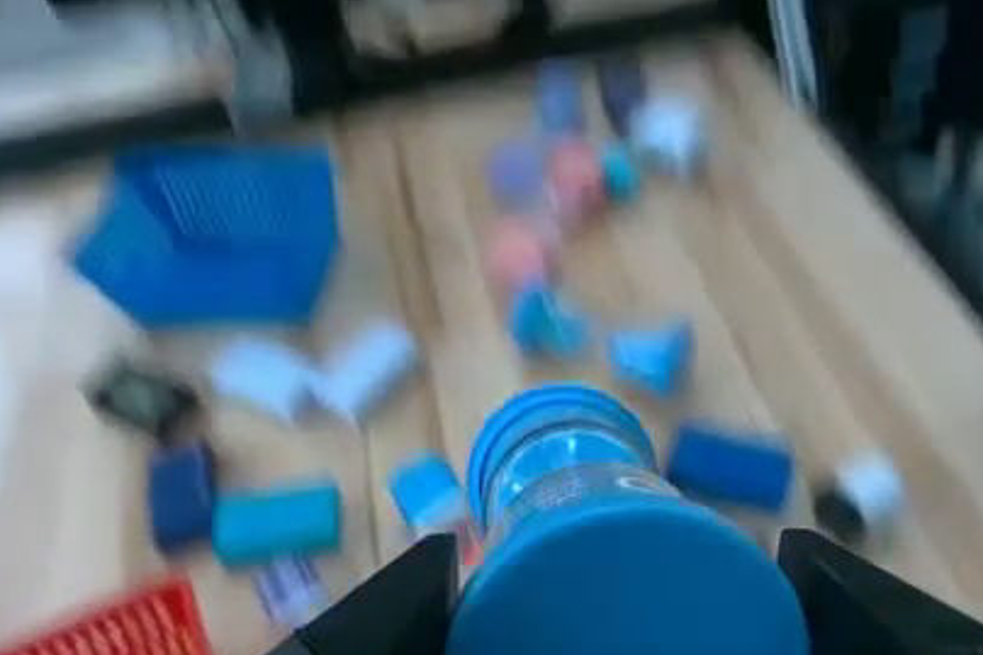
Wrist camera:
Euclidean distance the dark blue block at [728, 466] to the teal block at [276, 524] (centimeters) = 23.4
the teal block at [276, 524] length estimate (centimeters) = 6.5
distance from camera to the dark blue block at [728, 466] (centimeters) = 40.2
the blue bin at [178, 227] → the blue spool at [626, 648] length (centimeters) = 57.3
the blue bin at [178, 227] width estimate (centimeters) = 15.7
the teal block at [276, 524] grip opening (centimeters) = 3.4
